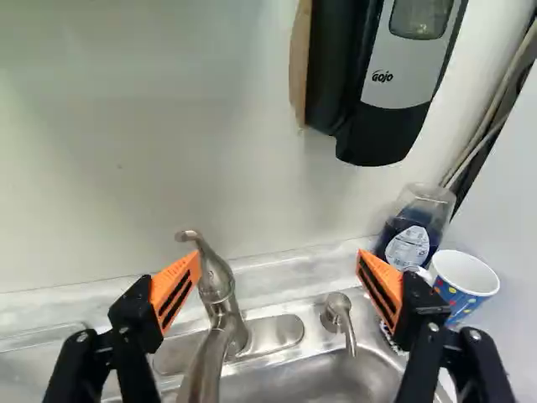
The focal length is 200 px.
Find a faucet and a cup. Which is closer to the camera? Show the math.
Faucet: at (226, 339), depth ≈ 22.0 cm
Cup: at (465, 281), depth ≈ 29.7 cm
Depths: 22.0 < 29.7
Closer to the camera: faucet
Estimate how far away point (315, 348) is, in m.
0.353
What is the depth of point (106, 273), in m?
0.343
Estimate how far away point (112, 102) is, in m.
0.214
